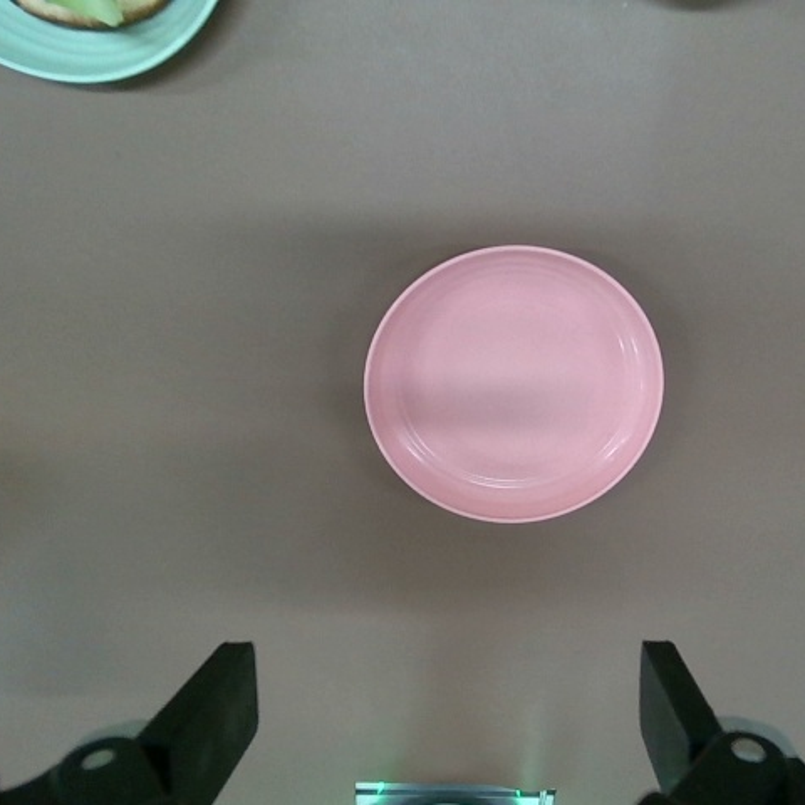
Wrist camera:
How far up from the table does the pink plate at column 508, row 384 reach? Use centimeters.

1.9 centimetres

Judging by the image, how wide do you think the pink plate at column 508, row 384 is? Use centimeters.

19.5 centimetres

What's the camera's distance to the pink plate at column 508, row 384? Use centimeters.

45.0 centimetres

